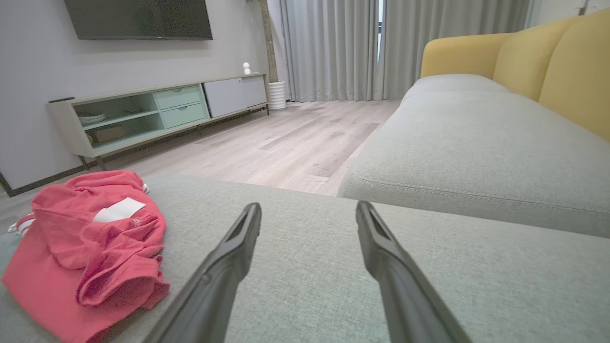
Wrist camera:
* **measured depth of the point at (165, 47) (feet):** 7
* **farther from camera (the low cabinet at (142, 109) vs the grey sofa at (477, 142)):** low cabinet
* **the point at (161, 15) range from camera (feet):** 6
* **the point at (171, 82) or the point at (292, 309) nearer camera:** point at (292, 309)
